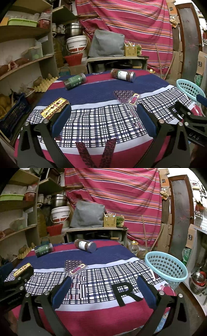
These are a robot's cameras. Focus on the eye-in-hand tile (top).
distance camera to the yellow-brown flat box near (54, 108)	0.246 m
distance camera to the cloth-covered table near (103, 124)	0.207 m
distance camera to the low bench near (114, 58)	0.865 m
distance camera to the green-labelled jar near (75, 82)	0.419 m
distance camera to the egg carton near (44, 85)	0.627 m
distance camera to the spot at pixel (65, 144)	0.140 m
